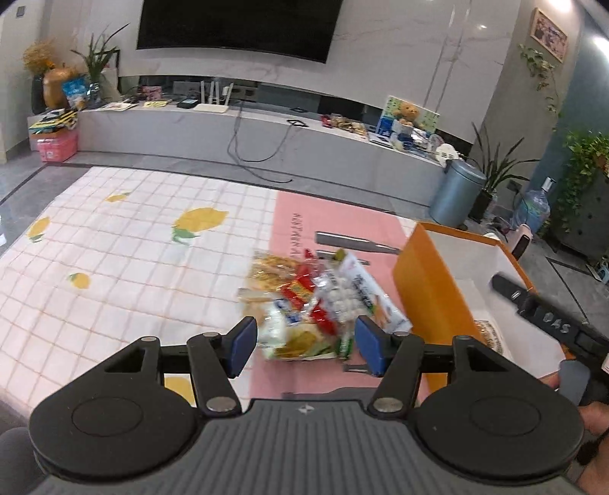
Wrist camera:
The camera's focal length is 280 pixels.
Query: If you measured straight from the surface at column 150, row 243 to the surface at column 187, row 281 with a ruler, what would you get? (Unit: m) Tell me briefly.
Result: Around 0.11 meters.
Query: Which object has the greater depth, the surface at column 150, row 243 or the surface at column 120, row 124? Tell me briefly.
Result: The surface at column 120, row 124 is the farther one.
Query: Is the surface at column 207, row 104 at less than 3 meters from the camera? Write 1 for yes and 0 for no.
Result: 1
